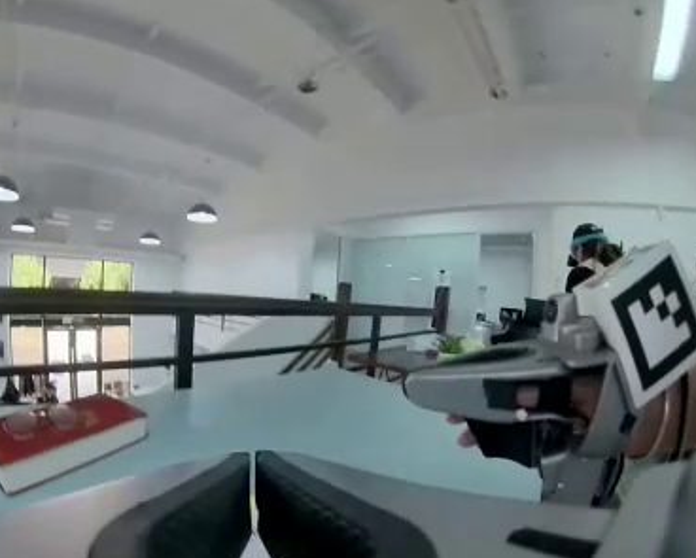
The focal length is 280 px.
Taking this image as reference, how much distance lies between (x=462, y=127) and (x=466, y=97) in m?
0.402

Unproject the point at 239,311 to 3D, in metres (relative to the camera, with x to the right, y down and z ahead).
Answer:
(-0.409, 0.119, 1.022)

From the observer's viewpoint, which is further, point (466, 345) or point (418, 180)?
point (418, 180)

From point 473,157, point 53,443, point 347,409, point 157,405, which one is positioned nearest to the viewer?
point 53,443

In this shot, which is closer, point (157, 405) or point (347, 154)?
point (157, 405)

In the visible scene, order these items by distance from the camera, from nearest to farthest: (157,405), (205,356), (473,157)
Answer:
(157,405) → (205,356) → (473,157)

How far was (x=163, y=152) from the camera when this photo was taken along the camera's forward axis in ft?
13.890

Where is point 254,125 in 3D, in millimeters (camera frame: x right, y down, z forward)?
(-1377, -2561, 4292)

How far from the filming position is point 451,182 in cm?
378.6

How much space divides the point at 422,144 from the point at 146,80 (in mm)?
3767

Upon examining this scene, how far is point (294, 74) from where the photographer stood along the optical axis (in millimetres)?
3350

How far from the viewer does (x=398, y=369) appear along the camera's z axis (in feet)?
4.768

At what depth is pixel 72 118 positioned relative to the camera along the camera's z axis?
266.2 centimetres

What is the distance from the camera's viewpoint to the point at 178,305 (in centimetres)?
80.6

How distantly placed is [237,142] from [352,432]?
17.686 ft

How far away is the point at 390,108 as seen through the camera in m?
3.967

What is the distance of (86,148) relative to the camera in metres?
3.375

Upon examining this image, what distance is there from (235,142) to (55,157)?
125.62 inches

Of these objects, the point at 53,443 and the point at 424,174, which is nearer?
the point at 53,443

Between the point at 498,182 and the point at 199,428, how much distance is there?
3.971 m

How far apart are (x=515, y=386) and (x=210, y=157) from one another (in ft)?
18.944

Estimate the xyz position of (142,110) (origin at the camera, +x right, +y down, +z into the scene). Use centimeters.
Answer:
(-283.7, -271.3, 329.0)

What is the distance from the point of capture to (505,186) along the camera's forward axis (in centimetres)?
343.7
